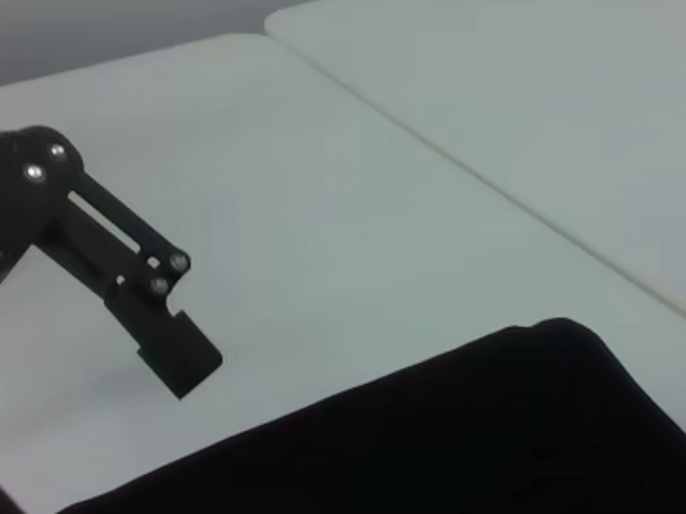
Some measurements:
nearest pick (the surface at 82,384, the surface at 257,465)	the surface at 257,465
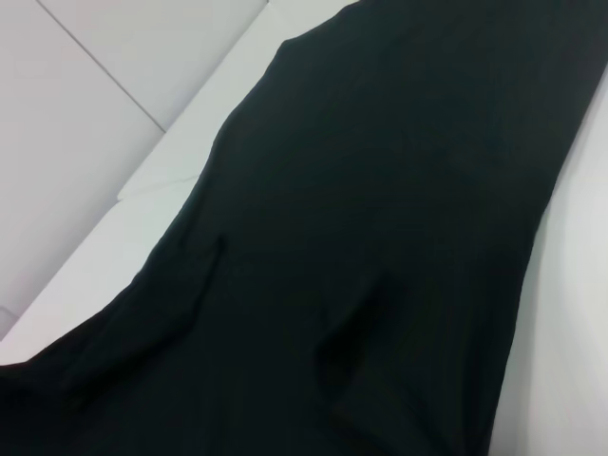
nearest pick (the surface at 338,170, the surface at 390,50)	the surface at 338,170
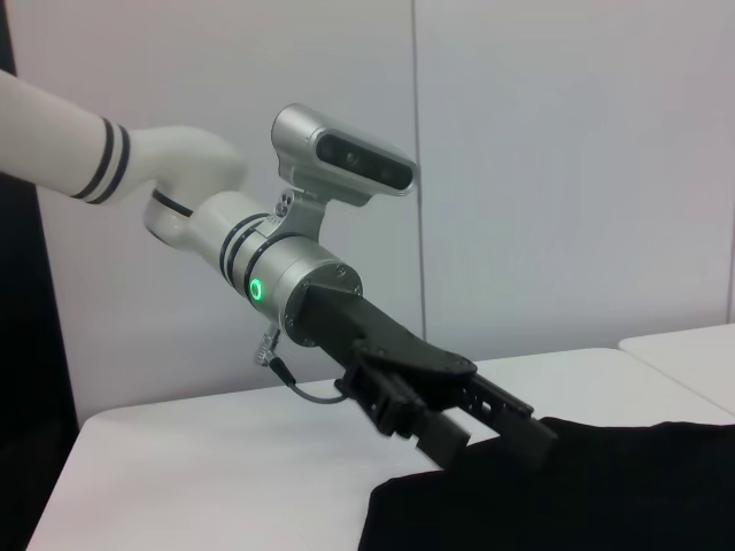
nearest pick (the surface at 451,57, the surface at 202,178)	the surface at 202,178
